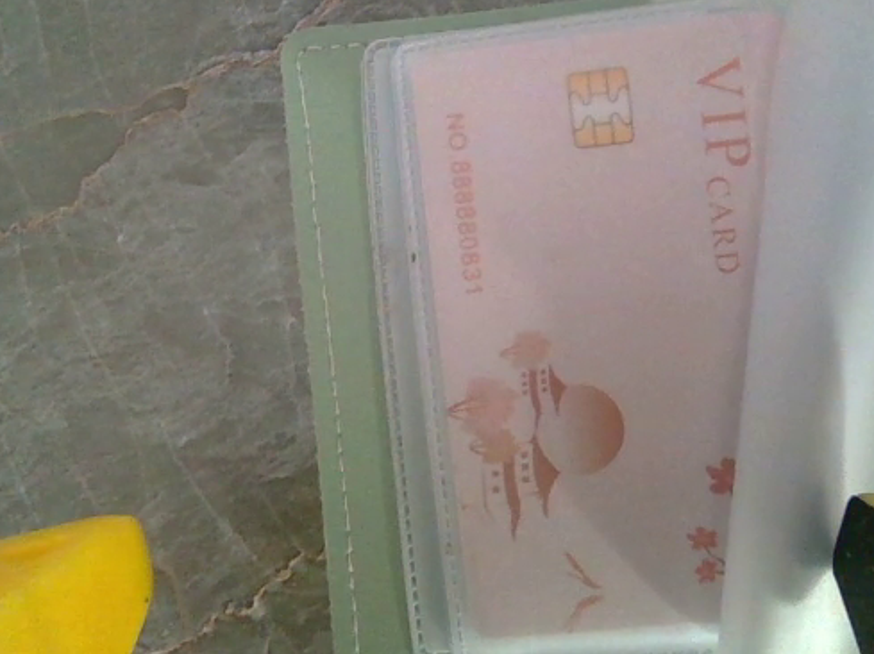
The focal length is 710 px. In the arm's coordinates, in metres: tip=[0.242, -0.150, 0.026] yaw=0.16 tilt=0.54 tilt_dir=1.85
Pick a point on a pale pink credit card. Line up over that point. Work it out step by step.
Pale pink credit card: pixel (599, 308)
Spot straight below the gripper: (494, 517)
Offset right in the image ≈ 0.016 m
Offset up in the image ≈ 0.030 m
Image right, in the arm's axes = (cos(yaw), sin(yaw)) = (cos(0.16), sin(0.16)) = (0.987, 0.159)
Image up, in the arm's axes = (-sin(yaw), cos(yaw)) = (-0.159, 0.987)
Move = offset right * image right + offset up * image up = 0.016 * (0.987, 0.159) + 0.030 * (-0.159, 0.987) = (0.011, 0.032) m
Target = tip + move = (0.242, -0.150) + (0.011, 0.032) = (0.253, -0.118) m
Distance to move = sqrt(0.011^2 + 0.032^2) = 0.034 m
Lined up before moving (within 0.02 m)? 0.034 >= 0.02, so no
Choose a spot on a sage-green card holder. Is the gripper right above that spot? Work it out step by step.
Sage-green card holder: pixel (320, 379)
Spot straight below the gripper: (494, 517)
Offset right in the image ≈ -0.026 m
Offset up in the image ≈ 0.020 m
Image right, in the arm's axes = (cos(yaw), sin(yaw)) = (cos(0.16), sin(0.16)) = (0.987, 0.159)
Image up, in the arm's axes = (-sin(yaw), cos(yaw)) = (-0.159, 0.987)
Move = offset right * image right + offset up * image up = -0.026 * (0.987, 0.159) + 0.020 * (-0.159, 0.987) = (-0.029, 0.016) m
Target = tip + move = (0.242, -0.150) + (-0.029, 0.016) = (0.213, -0.134) m
Distance to move = sqrt((-0.029)^2 + 0.016^2) = 0.033 m
Lined up (within 0.02 m)? 0.033 >= 0.02, so no
